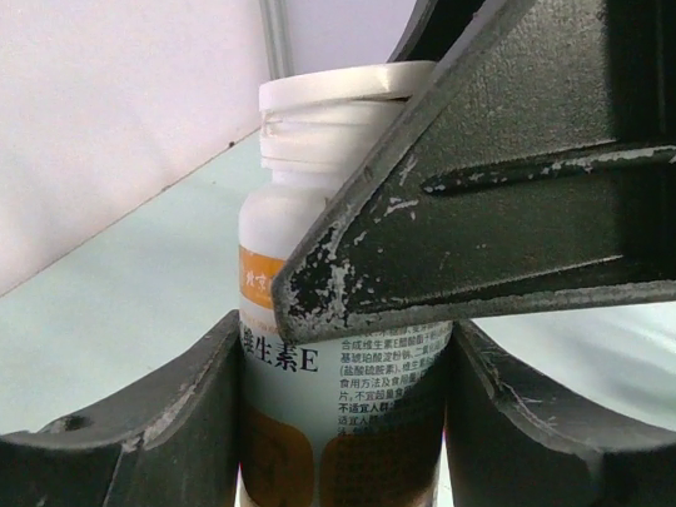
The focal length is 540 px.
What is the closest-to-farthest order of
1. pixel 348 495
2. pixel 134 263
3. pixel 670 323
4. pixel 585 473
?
pixel 585 473, pixel 348 495, pixel 670 323, pixel 134 263

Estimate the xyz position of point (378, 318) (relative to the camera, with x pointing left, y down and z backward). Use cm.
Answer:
(-0.7, 1.1, -9.5)

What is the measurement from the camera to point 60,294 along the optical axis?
0.647 m

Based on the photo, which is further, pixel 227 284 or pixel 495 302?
pixel 227 284

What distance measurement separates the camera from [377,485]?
0.368 feet

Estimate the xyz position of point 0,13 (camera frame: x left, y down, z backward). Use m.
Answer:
(0.354, -0.252, -0.574)

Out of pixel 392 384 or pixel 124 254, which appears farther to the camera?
pixel 124 254

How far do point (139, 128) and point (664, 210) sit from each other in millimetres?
761

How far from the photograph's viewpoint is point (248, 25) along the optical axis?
0.870m

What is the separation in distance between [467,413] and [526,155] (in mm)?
52

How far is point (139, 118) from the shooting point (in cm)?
75.5

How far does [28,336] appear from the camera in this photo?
1.969 ft

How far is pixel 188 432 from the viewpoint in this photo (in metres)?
0.083

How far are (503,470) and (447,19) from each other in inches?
4.62

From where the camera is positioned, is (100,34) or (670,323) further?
(100,34)

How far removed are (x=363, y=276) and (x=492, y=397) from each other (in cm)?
3.0

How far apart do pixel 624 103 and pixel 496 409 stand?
58 millimetres

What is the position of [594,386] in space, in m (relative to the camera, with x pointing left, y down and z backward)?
(-0.244, 0.126, -0.501)

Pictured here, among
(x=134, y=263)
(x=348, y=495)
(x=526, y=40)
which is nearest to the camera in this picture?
(x=526, y=40)

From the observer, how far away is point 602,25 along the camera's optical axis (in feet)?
0.294

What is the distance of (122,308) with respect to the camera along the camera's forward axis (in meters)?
0.622

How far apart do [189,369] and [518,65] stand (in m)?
0.079

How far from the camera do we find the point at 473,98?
0.090 metres
